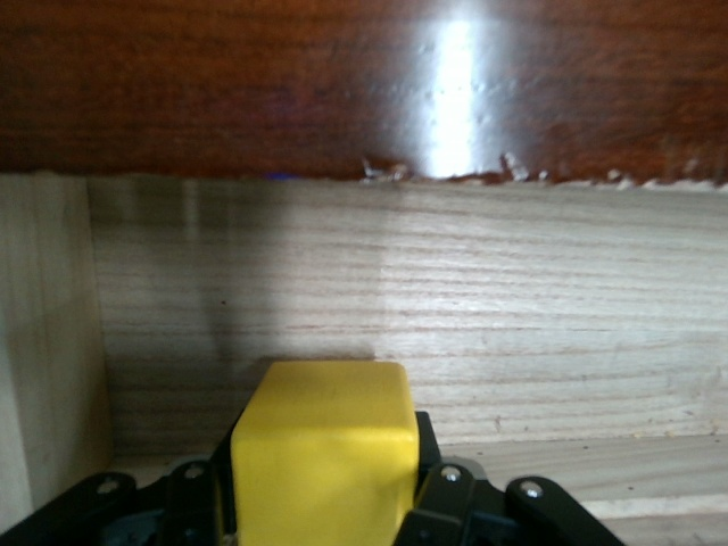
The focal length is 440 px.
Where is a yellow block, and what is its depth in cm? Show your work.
Pixel: (327, 438)
Endpoints: (232, 453), (418, 453)
Size in the image = 418 - 232 = 186 px
Real size: about 4.7 cm
Depth = focal length * real size / size in the image = 440 * 4.7 / 186 = 11.1 cm
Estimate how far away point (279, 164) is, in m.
0.080
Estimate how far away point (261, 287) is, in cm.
17.0
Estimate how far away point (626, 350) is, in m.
0.197
